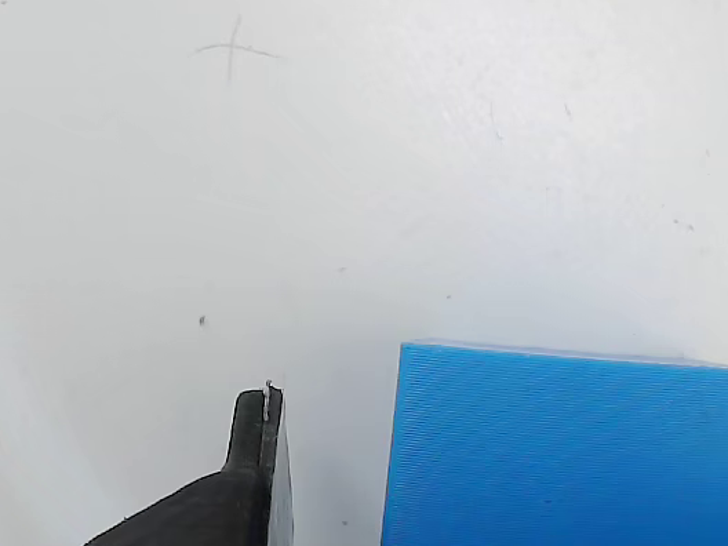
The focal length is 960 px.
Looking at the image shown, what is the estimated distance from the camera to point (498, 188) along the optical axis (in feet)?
0.582

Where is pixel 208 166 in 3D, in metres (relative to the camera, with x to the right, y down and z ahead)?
(-0.030, -0.021, 0.183)

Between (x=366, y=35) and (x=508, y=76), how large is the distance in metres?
0.029

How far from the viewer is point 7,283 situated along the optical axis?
0.185m

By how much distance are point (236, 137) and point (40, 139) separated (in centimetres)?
4.3

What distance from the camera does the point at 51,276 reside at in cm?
18.4

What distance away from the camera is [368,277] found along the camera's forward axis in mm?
179

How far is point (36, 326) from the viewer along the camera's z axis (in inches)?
7.26

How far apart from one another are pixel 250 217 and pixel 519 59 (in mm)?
60

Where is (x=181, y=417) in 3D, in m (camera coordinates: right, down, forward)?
(-0.035, 0.028, 0.180)

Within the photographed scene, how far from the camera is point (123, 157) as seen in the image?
0.185 metres

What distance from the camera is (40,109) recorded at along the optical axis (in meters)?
0.188

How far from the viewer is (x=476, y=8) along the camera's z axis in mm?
180

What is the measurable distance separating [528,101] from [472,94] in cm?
1.1

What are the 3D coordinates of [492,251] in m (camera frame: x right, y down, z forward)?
(0.024, -0.004, 0.177)

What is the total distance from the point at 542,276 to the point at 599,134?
0.030m

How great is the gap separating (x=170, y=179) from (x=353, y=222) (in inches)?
1.47

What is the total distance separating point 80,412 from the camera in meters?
0.182
